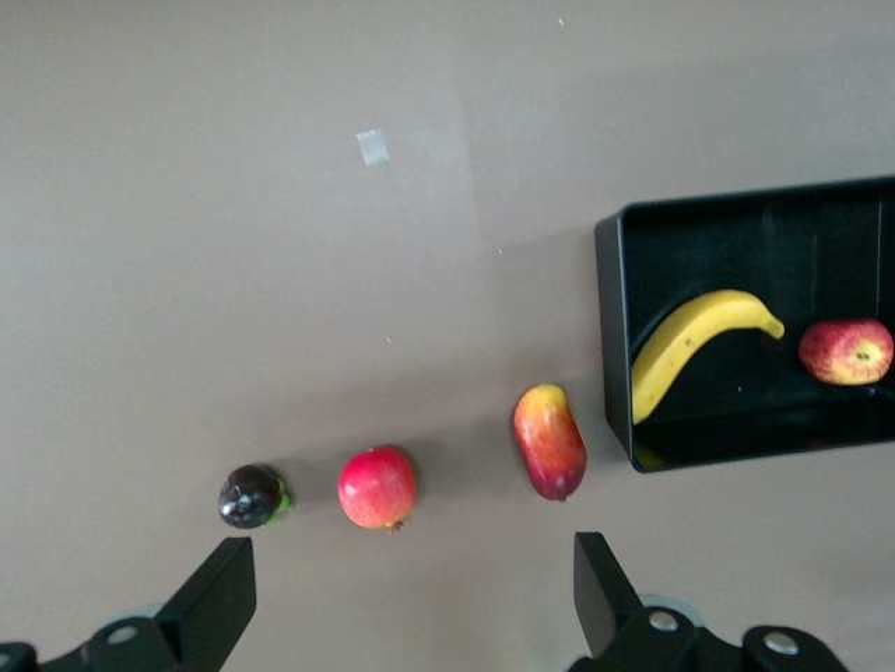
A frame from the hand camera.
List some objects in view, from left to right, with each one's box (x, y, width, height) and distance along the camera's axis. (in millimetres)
- red apple: [337, 445, 80, 87], 513 mm
- white tape piece: [357, 129, 33, 38], 524 mm
- red apple: [513, 384, 74, 117], 527 mm
- black tray: [596, 178, 299, 294], 562 mm
- yellow banana: [631, 290, 154, 134], 532 mm
- red apple: [799, 318, 95, 67], 515 mm

